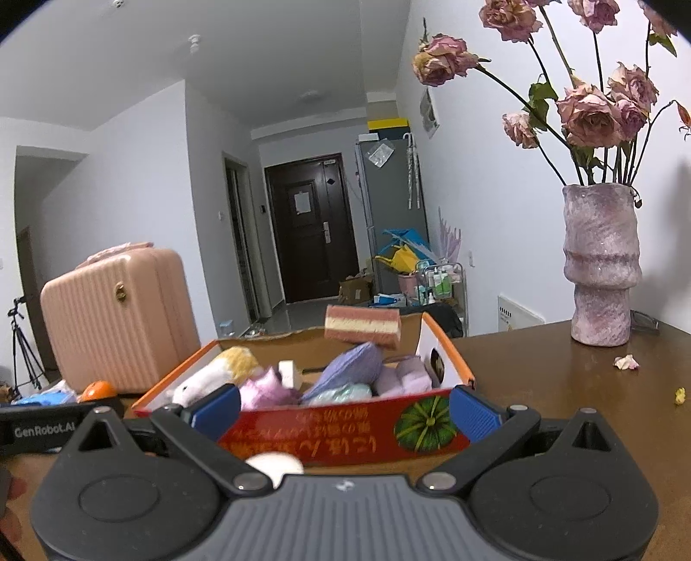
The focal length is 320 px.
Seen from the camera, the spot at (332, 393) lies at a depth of 11.3 inches.
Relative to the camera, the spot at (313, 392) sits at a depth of 11.7 inches.
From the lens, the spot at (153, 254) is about 17.2 inches away.
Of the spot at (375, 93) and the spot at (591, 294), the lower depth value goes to the spot at (591, 294).
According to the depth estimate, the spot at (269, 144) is 166.6 inches from the camera.
